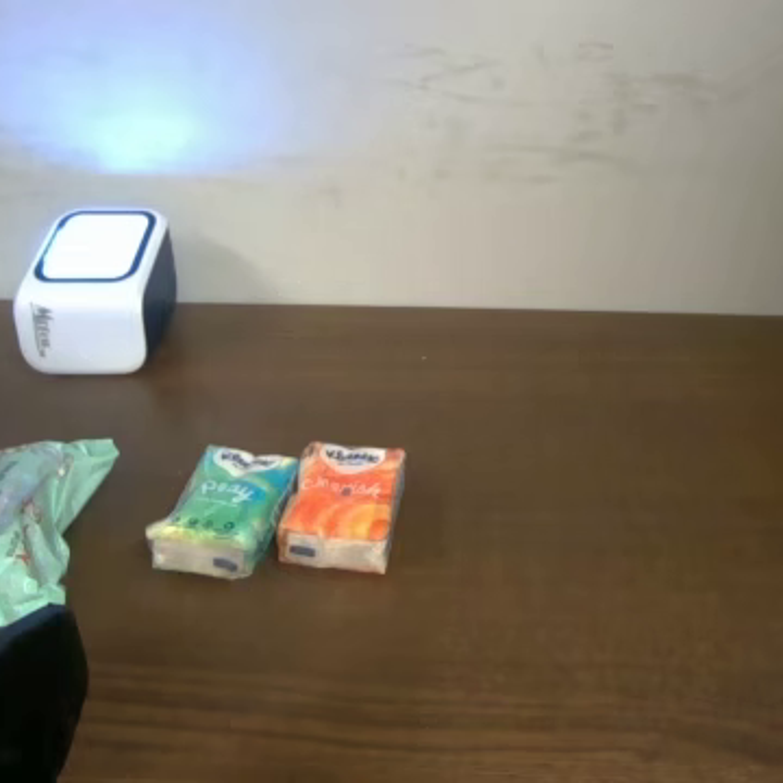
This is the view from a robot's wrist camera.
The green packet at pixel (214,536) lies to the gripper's left.
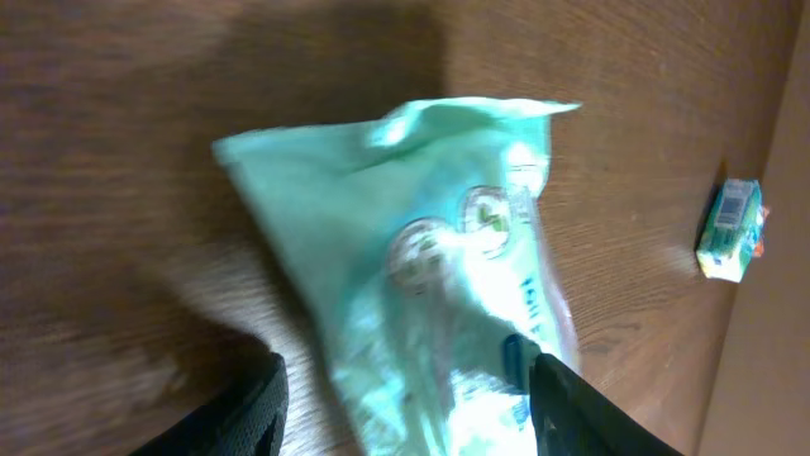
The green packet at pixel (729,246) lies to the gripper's right.
